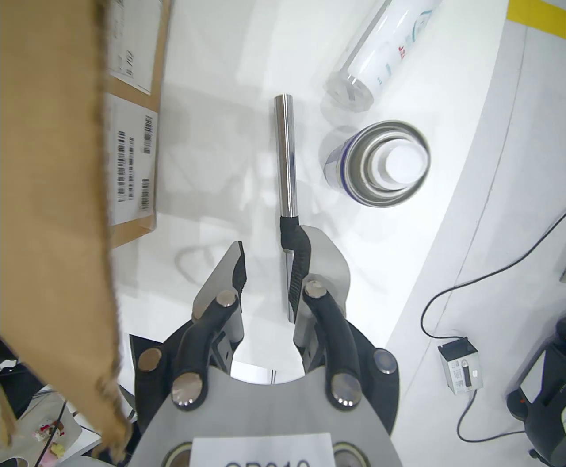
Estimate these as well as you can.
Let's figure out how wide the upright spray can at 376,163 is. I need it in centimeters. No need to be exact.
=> Probably around 5 centimeters.
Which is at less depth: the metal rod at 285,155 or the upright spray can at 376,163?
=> It's the upright spray can.
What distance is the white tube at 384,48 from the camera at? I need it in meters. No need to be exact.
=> 0.13 meters from the camera.
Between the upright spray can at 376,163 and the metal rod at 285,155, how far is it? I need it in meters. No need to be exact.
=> Close to 0.11 meters.
